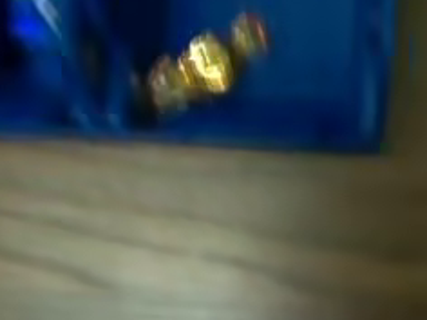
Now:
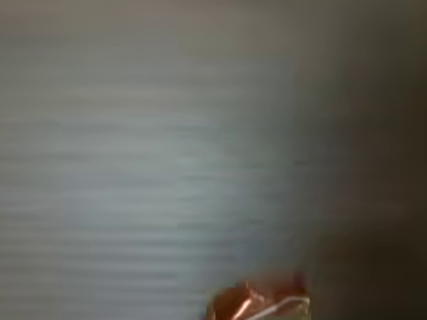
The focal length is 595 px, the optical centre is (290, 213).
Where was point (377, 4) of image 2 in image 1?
out of view
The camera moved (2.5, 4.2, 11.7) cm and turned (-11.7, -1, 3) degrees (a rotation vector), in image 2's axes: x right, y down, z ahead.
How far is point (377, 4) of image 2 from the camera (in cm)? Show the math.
Same point in image 1: out of view, so can't triangulate
Estimated depth ≈ 13.3 cm
